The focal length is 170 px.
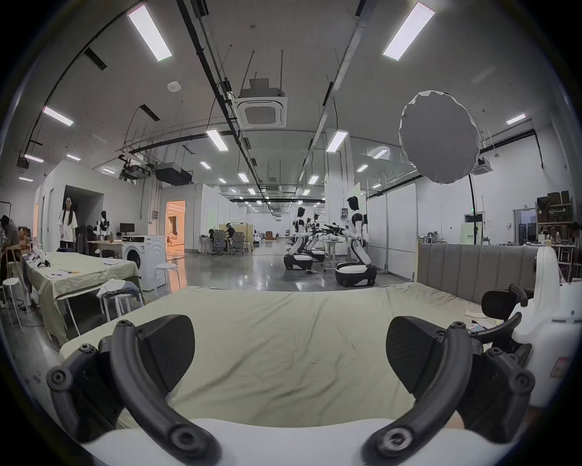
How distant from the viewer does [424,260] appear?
1165 millimetres

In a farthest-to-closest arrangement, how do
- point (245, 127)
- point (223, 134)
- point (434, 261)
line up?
point (223, 134), point (245, 127), point (434, 261)

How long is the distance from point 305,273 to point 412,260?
2.34 m

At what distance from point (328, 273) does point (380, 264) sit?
1.33 meters

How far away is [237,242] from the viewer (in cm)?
704.7

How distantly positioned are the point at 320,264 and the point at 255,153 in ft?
21.66

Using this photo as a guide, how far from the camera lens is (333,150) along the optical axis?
491.4 centimetres

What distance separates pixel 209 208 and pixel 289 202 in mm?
4074

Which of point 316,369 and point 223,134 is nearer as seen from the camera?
point 316,369

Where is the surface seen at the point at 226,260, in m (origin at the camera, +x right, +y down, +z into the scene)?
(-2.268, 0.929, 5.701)

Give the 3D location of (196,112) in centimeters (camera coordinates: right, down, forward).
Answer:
(-342.1, -436.7, 457.9)

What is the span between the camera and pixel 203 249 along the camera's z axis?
6.90m

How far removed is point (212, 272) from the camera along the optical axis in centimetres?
396.5

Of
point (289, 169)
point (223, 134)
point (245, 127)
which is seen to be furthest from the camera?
point (289, 169)

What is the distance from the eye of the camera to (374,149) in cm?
741.1

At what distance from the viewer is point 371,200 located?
4.29 metres

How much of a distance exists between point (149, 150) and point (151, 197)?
2137mm

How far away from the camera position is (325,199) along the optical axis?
691.1 cm

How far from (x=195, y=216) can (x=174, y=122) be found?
13.738 feet

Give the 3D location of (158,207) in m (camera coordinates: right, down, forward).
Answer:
(-6.321, -1.281, 6.604)

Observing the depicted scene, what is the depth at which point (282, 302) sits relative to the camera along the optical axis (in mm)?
1026

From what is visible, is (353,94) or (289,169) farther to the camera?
(289,169)

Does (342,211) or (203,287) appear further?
(342,211)
